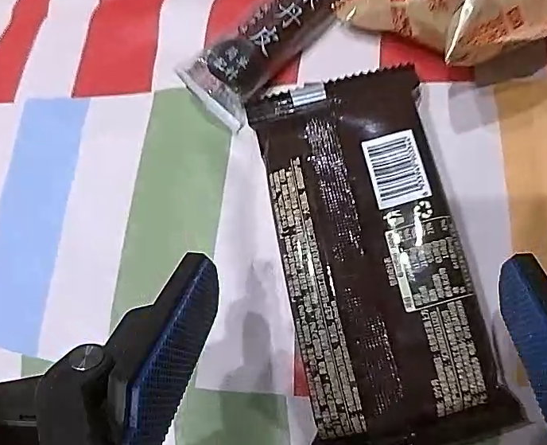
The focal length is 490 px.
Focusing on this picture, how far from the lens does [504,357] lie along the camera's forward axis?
0.14 m

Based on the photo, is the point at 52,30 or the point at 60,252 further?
the point at 52,30

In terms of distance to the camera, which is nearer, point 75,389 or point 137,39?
point 75,389

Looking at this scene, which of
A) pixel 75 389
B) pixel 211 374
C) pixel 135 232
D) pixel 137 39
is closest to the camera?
pixel 75 389

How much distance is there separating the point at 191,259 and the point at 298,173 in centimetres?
5.1

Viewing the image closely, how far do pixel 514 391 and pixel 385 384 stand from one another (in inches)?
1.70

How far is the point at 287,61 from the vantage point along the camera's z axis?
18.2 cm

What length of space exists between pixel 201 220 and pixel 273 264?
1.20 inches

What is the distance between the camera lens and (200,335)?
113mm

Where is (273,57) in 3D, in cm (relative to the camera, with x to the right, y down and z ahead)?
(-0.1, -6.0, 17.3)

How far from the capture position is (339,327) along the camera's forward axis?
0.444ft

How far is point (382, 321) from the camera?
133 mm

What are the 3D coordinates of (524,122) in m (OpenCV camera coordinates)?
(0.089, -0.034, 0.156)

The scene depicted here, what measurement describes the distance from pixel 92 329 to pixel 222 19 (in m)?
0.14

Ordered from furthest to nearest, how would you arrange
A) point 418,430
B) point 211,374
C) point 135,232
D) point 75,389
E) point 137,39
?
point 137,39, point 135,232, point 211,374, point 418,430, point 75,389

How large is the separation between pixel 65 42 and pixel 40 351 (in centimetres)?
14.2

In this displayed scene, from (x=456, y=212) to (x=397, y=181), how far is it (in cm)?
2.5

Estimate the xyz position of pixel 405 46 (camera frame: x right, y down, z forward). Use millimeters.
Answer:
(50, -67, 175)

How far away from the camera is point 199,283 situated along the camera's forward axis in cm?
11.3

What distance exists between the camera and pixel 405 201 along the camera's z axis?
0.14m

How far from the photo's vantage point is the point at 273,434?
0.476ft

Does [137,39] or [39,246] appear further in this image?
[137,39]

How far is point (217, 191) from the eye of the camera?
0.17m
